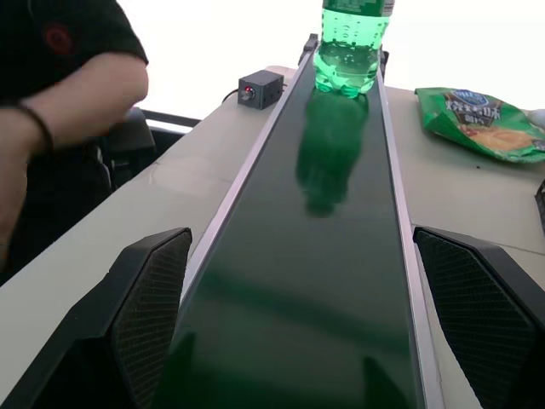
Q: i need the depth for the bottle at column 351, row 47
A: 0.293 metres
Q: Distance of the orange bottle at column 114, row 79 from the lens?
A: no orange bottle in this image
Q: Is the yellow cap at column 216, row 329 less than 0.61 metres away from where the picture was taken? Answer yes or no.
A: no yellow cap visible
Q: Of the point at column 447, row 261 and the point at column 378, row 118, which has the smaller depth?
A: the point at column 447, row 261
